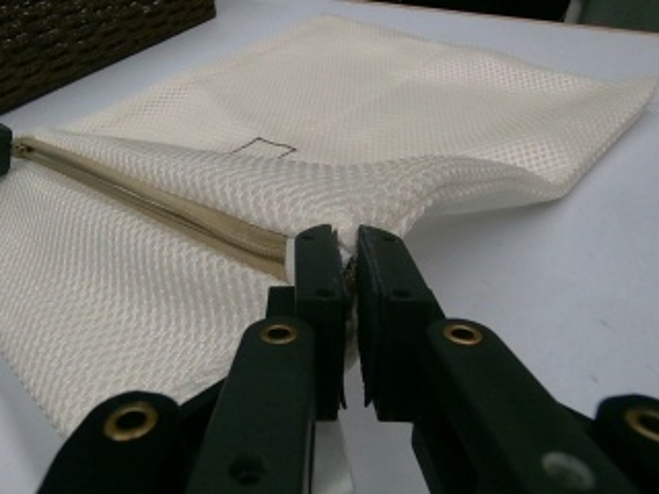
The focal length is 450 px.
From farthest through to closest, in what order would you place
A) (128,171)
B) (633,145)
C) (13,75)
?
1. (13,75)
2. (633,145)
3. (128,171)

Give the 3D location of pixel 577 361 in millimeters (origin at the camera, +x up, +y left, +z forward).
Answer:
(-42, -92, 170)

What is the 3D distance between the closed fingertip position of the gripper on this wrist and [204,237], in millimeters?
64

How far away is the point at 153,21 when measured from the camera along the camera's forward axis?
41.7 centimetres

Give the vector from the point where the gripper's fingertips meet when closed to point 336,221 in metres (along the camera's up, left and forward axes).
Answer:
(0.013, 0.001, 0.005)

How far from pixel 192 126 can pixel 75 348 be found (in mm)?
190

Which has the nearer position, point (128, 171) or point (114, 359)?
point (114, 359)

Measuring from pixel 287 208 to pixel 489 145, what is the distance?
173 millimetres

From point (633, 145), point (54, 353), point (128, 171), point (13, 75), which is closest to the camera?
point (54, 353)

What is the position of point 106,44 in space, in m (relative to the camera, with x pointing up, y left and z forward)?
(0.181, 0.199, 0.386)

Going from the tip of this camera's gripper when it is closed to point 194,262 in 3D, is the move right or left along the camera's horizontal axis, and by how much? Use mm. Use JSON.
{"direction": "left", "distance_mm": 48}

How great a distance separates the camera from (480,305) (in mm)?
189

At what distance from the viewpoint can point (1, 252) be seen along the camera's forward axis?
196 mm

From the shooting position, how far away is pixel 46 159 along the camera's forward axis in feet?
0.720

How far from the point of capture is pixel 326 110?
0.307 meters

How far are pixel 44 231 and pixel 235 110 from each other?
16.2cm

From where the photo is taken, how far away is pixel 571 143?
0.247 metres

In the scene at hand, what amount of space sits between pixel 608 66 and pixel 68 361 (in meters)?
0.390

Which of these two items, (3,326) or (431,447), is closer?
(431,447)

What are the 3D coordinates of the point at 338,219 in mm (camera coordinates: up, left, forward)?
(7, -2, 118)

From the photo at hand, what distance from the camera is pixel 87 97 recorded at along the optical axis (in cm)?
35.2

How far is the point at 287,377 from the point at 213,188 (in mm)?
103

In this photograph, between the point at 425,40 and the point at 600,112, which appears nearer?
the point at 600,112

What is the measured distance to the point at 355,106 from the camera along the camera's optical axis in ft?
1.010

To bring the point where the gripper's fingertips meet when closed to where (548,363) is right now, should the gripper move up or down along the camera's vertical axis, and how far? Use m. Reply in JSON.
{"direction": "down", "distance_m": 0.037}

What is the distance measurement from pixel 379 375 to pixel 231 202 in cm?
8.3

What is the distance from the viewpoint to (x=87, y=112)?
0.335 m
